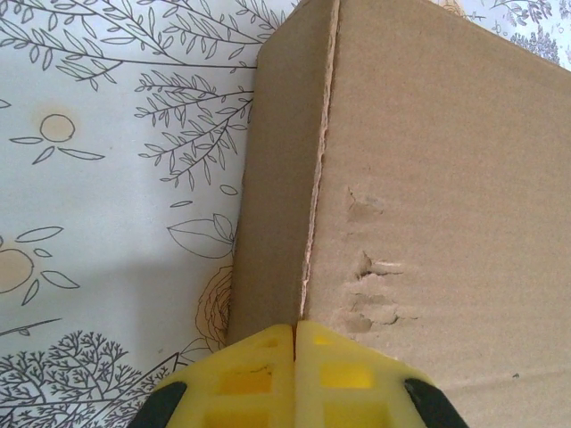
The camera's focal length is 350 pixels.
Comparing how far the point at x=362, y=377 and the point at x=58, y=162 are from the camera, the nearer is the point at x=362, y=377.
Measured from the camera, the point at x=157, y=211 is 118 millimeters away.
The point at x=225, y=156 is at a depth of 131 millimeters.
